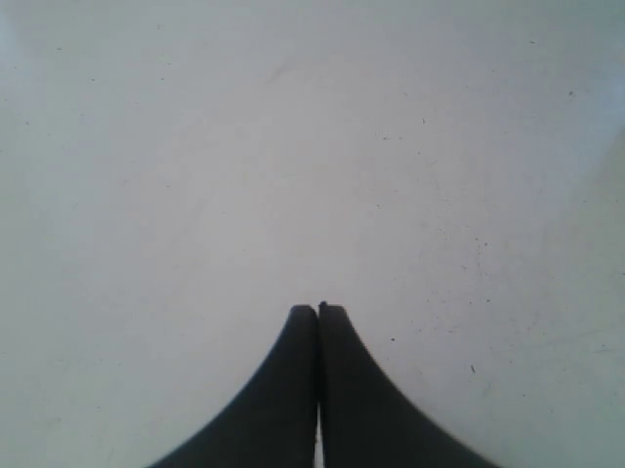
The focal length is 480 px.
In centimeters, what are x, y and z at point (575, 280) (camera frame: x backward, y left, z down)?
(-28.0, -15.3, 3.9)

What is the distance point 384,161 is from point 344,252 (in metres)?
0.090

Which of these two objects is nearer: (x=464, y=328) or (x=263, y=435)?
(x=263, y=435)

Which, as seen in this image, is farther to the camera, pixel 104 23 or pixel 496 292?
pixel 104 23

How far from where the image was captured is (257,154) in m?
0.342

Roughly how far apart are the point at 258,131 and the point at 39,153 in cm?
15.0

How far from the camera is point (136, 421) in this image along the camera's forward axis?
215mm

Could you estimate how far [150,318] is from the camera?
25.0cm

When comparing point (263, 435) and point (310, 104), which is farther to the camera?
point (310, 104)

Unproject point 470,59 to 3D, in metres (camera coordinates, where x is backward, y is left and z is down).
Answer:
(-0.440, -0.145, -0.139)

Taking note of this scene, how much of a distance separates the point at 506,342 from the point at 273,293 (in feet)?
0.406

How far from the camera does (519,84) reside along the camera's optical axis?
0.417m

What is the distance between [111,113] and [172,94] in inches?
1.93

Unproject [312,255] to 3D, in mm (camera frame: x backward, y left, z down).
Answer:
(-282, -1, 26)

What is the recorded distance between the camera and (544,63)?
44.1cm

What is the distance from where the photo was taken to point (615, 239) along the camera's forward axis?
11.92 inches

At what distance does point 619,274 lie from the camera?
0.933ft

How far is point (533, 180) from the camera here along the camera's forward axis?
337mm

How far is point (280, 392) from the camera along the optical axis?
0.078 metres

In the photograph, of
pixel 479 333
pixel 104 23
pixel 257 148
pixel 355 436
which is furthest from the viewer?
pixel 104 23

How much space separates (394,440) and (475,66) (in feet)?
1.393

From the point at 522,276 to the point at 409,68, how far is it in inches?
8.81

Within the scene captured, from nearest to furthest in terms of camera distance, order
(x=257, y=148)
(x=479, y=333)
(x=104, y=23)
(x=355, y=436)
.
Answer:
(x=355, y=436) < (x=479, y=333) < (x=257, y=148) < (x=104, y=23)
